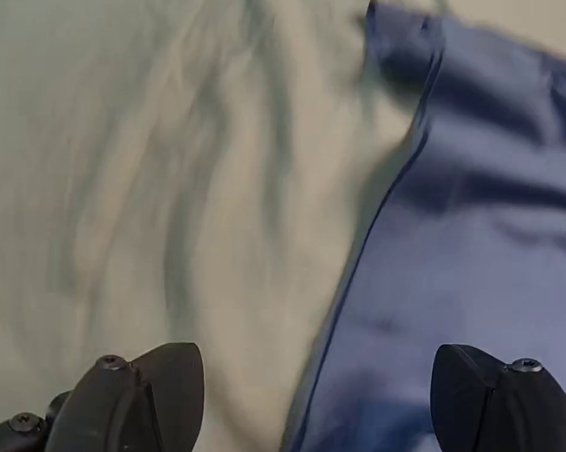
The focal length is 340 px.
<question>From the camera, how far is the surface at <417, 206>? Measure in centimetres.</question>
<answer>14.9</answer>
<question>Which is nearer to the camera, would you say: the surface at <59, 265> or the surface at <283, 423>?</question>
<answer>surface at <283, 423></answer>
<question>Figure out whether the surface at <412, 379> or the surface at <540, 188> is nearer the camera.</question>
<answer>surface at <412, 379></answer>
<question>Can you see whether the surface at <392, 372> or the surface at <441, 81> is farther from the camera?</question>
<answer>surface at <441, 81></answer>
